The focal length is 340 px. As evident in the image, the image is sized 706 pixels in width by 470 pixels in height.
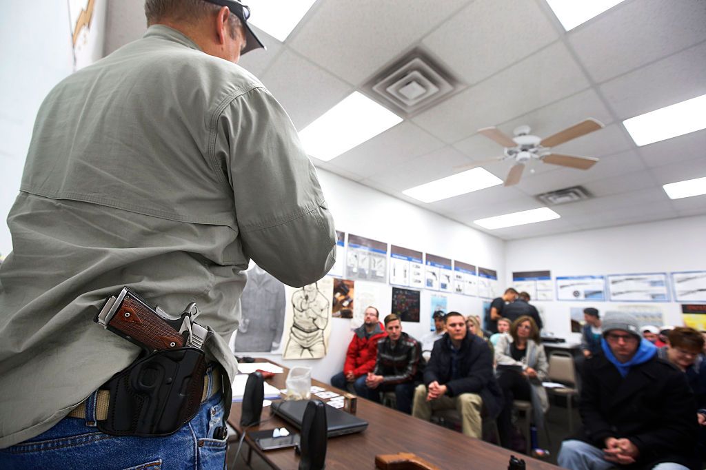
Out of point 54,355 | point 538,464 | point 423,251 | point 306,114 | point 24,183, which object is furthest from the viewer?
point 423,251

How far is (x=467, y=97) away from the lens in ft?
9.63

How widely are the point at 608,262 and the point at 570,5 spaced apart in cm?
556

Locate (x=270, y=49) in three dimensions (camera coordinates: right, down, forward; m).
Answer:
(-0.61, -1.38, 2.57)

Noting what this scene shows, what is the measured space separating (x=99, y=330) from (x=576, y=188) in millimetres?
5469

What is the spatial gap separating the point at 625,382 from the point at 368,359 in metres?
2.78

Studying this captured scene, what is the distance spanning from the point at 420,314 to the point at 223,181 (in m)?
5.29

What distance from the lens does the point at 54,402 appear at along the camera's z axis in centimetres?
41

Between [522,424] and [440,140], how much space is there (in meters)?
3.36

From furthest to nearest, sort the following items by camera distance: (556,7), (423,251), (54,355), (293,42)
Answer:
(423,251), (293,42), (556,7), (54,355)

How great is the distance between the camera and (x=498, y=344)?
3.86 metres

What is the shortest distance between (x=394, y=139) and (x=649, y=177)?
127 inches

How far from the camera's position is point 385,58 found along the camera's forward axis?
8.45 feet

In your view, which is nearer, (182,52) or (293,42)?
(182,52)

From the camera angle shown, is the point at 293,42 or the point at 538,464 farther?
the point at 293,42

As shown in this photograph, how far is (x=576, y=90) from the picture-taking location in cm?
280

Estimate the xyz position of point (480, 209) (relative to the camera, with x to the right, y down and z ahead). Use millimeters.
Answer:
(2132, -433, 5777)

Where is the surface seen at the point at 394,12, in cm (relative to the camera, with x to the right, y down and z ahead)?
(26, -141, 218)

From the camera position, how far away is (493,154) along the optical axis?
12.9 feet

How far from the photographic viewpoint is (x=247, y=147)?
0.58 metres

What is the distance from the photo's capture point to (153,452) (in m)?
0.46

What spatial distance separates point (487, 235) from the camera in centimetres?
727
